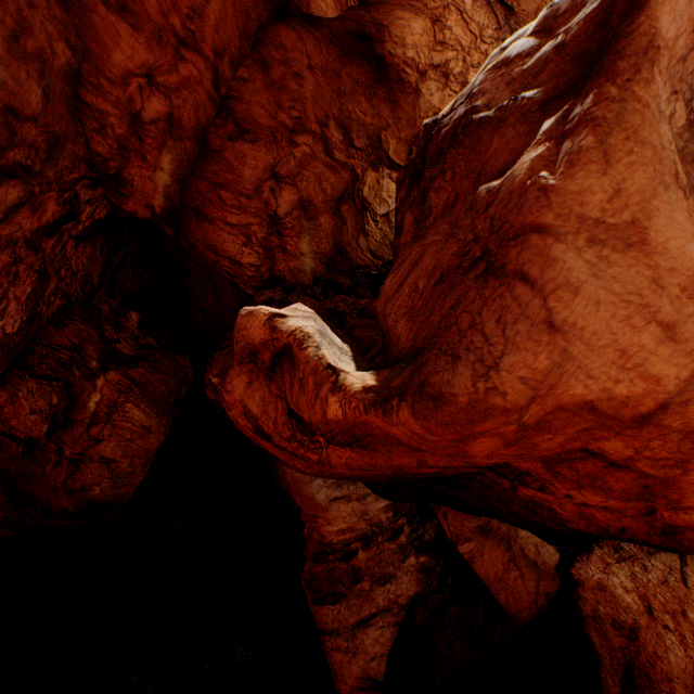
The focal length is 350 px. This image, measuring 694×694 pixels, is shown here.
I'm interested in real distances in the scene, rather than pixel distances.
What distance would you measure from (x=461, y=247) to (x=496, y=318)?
4.32ft

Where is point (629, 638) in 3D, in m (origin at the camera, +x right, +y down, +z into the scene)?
(5.35, 5.51, 6.57)

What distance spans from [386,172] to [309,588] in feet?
49.7

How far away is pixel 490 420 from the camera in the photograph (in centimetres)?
360

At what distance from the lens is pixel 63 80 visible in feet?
33.8

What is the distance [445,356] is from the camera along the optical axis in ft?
12.8

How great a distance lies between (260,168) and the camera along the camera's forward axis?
1224 cm

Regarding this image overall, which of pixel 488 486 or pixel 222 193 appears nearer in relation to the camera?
pixel 488 486

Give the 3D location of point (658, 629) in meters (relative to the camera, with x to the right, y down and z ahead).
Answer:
(5.73, 5.19, 6.38)

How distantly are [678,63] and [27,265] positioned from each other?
51.2 feet

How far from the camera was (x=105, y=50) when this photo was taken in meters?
10.5

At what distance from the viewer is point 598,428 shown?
170 inches

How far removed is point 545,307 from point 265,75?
512 inches

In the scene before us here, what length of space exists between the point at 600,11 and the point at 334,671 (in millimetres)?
15056

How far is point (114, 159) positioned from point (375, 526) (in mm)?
15463

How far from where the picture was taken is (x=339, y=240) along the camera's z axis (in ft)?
45.1

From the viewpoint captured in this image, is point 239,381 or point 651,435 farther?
point 239,381

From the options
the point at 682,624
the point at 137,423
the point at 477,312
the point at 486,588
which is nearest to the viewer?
the point at 477,312

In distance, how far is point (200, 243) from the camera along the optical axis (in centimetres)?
1380

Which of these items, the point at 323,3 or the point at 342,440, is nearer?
the point at 342,440

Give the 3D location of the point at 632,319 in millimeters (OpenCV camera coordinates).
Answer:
(2917, -282, 3543)

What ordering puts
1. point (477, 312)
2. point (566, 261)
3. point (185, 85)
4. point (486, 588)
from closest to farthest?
1. point (566, 261)
2. point (477, 312)
3. point (486, 588)
4. point (185, 85)

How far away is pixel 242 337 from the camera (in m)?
6.26
